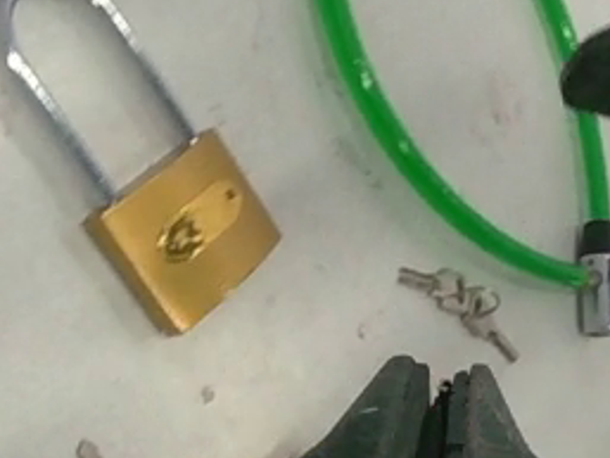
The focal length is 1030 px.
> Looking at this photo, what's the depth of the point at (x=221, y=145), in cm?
about 35.5 cm
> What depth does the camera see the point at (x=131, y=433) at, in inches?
about 12.8 in
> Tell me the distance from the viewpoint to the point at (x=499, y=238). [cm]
about 44.3 cm
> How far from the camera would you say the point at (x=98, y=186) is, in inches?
about 13.1 in
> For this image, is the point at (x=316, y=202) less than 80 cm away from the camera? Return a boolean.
true
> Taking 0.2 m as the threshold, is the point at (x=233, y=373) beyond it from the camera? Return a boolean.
true
